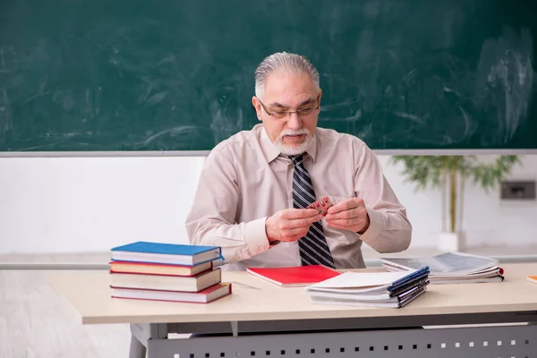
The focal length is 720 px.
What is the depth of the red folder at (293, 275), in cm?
209.2
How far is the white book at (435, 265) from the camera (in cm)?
213.9
